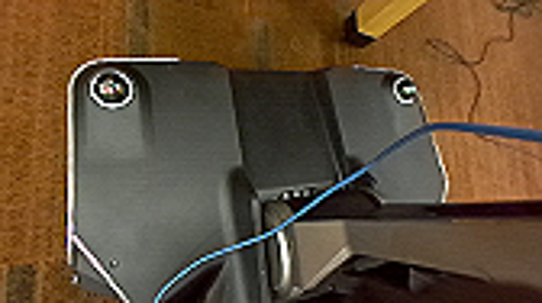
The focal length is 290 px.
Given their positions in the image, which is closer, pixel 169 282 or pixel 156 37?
pixel 169 282

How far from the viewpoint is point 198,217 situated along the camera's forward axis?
40.9cm

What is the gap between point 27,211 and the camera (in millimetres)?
581

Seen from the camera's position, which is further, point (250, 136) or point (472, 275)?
point (250, 136)

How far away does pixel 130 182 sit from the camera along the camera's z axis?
1.299 ft

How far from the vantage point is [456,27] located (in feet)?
3.690

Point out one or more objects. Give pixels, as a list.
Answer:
- blue cable (340,182)

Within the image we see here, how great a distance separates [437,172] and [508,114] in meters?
0.846

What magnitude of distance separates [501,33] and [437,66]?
433 millimetres

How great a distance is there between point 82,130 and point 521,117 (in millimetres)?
1489

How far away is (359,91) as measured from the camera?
559 mm

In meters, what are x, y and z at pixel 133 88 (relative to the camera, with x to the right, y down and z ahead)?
(-0.193, -0.089, 0.412)

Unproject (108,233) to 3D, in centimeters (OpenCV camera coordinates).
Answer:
(-20.7, 10.5, 37.3)

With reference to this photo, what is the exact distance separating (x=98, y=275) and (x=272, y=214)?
0.750ft

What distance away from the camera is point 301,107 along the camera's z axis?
545 mm

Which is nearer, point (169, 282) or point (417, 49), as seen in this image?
point (169, 282)

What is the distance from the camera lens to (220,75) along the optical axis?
1.523 feet

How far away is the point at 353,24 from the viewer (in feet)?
2.987
